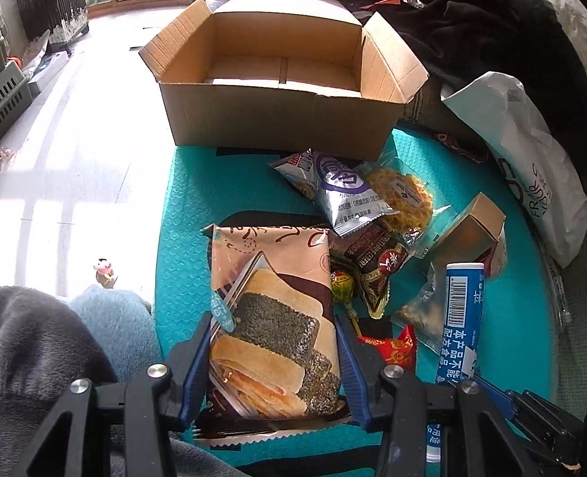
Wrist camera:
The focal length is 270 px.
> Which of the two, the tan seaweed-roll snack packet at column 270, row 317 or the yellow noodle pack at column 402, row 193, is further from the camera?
yellow noodle pack
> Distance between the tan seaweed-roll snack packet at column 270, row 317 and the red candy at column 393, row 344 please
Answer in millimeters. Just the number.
149
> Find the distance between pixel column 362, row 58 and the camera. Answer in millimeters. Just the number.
330
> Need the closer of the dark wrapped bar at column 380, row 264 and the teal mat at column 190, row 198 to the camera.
dark wrapped bar
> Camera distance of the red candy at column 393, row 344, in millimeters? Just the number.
205
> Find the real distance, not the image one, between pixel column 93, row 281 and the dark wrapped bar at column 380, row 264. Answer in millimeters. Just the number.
668
